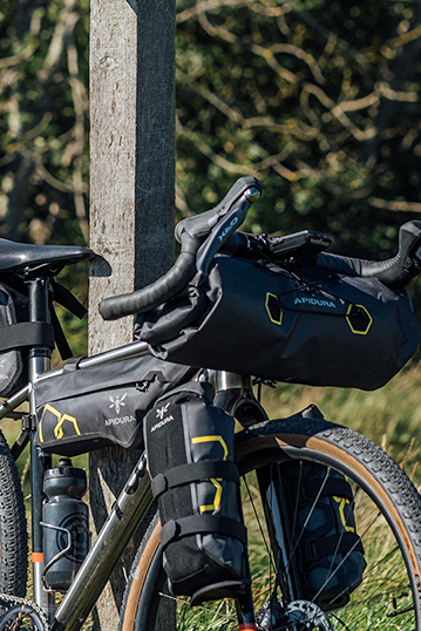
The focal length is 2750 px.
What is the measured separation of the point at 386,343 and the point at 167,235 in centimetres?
114

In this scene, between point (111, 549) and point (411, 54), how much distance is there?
17340mm

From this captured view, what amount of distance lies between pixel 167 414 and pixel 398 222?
17.2 meters

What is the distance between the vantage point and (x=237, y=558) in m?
4.96

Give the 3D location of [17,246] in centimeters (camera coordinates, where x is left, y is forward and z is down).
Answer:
(45, 633, -16)

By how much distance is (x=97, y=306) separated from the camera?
598cm

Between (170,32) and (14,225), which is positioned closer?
(170,32)

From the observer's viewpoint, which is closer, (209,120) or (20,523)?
(20,523)

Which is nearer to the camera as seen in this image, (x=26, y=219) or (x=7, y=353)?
(x=7, y=353)

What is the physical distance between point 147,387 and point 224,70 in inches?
608

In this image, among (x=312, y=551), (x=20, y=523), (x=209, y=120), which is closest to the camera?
(x=312, y=551)

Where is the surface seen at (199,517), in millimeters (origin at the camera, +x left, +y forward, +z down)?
(19, 5000, 366)

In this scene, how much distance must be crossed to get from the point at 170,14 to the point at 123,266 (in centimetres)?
60

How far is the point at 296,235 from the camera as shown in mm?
5275

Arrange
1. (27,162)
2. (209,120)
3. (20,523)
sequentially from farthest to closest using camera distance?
(209,120) > (27,162) > (20,523)

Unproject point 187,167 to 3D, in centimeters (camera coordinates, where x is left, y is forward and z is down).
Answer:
(17, 1969, -106)

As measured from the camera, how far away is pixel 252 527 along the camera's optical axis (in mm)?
9496

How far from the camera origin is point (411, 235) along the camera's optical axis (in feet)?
16.9

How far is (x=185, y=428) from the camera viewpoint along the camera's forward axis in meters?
5.12

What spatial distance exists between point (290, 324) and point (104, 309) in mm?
394

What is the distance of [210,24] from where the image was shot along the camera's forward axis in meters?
18.9

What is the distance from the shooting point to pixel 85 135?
1827cm

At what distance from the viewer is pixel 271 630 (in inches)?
202
